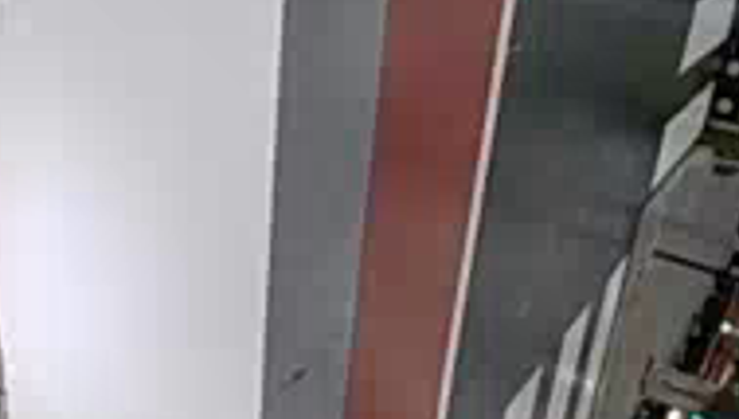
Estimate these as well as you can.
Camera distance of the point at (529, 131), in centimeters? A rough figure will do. 367 centimeters.
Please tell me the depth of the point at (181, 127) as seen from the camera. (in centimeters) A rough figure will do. 44 centimeters.
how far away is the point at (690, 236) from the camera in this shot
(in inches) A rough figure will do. 328 inches.
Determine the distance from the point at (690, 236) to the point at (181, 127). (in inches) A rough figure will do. 335 inches.
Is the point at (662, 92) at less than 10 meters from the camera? Yes.
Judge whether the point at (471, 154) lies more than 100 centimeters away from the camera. Yes.
